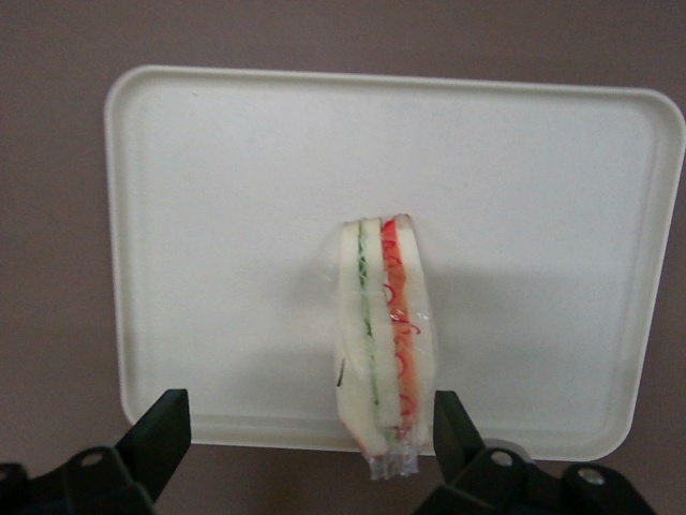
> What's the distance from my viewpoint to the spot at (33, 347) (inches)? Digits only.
12.2
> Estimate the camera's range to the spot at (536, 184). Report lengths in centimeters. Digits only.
28.0
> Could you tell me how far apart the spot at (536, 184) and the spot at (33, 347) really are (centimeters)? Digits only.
38.2
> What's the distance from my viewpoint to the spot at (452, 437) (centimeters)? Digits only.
12.0
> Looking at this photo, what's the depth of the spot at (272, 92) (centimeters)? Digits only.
27.2
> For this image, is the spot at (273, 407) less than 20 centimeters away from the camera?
no
